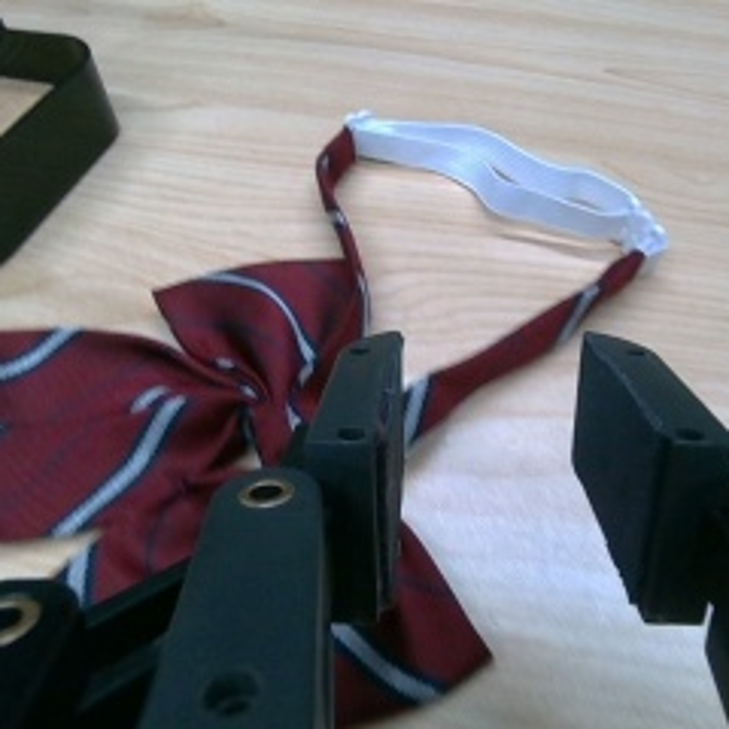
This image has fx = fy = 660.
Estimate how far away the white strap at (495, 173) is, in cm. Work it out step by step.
True size ≈ 11.3 cm
Edge pixels: (349, 116), (665, 240)
Size in the image = √((665 − 349)² + (240 − 116)²) = 339 px
Depth = focal length × true size ÷ size in the image = 660 × 11.3 ÷ 339 = 22.0 cm
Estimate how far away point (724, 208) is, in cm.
21.8
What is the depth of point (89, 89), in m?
0.226
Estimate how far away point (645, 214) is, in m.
0.194
